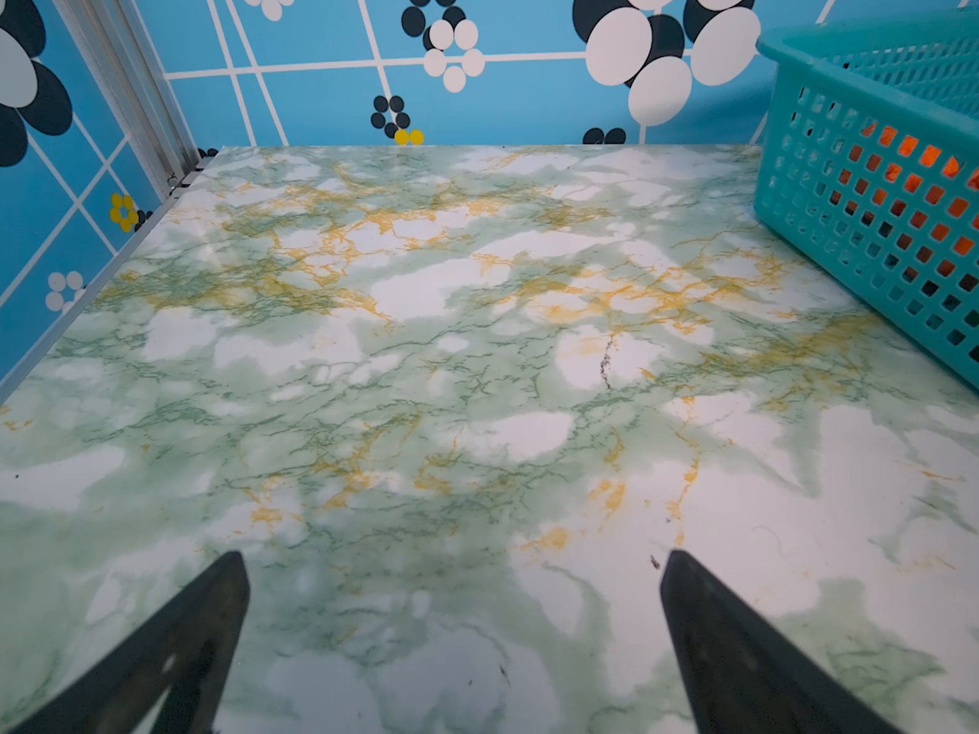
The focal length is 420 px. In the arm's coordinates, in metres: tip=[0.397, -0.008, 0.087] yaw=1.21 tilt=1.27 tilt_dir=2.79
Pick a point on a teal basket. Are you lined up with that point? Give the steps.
Teal basket: at (893, 183)
Where the gripper would land, going straight down: (450, 655)
Gap right in the image ≈ 0.232 m
Gap up in the image ≈ 0.175 m
Image right, in the arm's axes = (cos(yaw), sin(yaw)) = (cos(1.21), sin(1.21)) = (0.353, 0.936)
Image up, in the arm's axes = (-sin(yaw), cos(yaw)) = (-0.936, 0.353)
Move = gap right × image right + gap up × image up = 0.232 × (0.353, 0.936) + 0.175 × (-0.936, 0.353) = (-0.082, 0.279) m
Target = tip + move = (0.397, -0.008) + (-0.082, 0.279) = (0.315, 0.271) m
Distance to move = √((-0.082)² + 0.279²) = 0.291 m
Lined up (within 0.02 m)? 0.291 ≥ 0.02, so no
